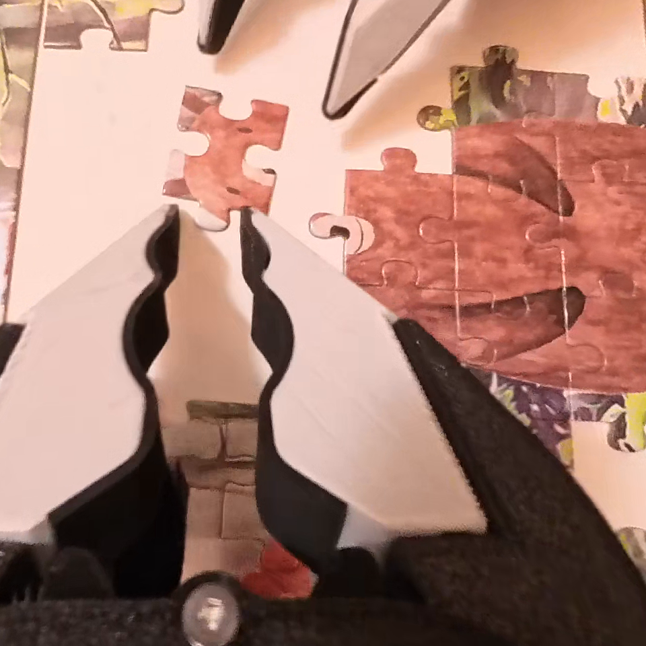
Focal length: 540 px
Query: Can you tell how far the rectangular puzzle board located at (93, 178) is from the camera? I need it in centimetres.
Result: 14.3 cm.
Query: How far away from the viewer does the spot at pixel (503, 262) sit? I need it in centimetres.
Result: 16.7 cm.
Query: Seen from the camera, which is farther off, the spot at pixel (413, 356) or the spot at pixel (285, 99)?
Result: The spot at pixel (285, 99).
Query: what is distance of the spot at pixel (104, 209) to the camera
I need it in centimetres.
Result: 14.3 cm.
